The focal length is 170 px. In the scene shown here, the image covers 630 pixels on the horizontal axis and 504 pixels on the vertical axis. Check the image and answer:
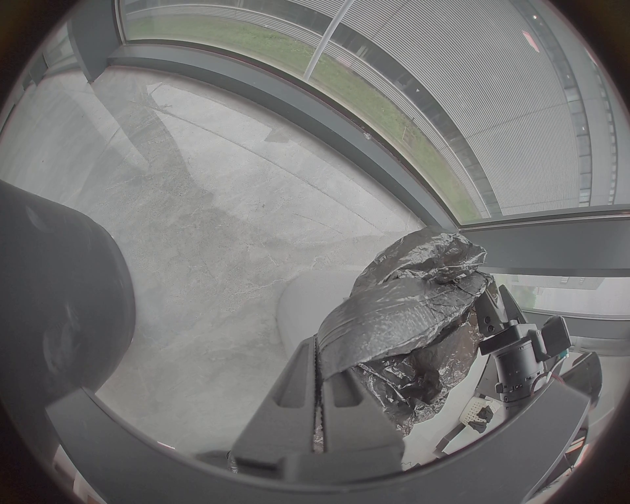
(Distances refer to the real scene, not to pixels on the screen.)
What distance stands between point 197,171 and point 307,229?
0.812ft

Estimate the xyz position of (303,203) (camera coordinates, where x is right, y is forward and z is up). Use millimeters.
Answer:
(-25, 344, 103)

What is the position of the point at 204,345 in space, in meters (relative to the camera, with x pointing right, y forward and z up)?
(-0.212, 0.269, -0.176)

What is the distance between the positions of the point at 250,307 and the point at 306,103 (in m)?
0.440

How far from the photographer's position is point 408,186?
0.407m

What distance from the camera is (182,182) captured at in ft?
0.835

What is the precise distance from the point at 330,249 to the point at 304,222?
0.265ft

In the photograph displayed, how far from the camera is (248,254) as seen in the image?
304 millimetres

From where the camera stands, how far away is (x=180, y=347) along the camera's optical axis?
0.819 feet

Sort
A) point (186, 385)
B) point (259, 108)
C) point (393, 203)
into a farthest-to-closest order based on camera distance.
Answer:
point (393, 203)
point (259, 108)
point (186, 385)

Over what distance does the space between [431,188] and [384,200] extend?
18.4 cm

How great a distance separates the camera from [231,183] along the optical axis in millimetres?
290

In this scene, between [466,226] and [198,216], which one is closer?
[198,216]

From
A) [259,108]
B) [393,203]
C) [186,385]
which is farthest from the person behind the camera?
[393,203]

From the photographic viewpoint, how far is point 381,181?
0.412 metres

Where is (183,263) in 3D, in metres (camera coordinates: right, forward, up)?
(-0.236, 0.259, -0.019)

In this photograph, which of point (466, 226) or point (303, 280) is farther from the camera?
point (466, 226)

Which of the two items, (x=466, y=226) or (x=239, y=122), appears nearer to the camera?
(x=239, y=122)

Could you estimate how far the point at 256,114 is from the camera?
300 mm

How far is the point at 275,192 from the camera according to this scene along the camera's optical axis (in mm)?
322

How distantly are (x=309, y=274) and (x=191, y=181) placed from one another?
29.4 cm

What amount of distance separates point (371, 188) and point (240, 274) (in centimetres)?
36.8

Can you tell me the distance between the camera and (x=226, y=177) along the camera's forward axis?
0.287 m
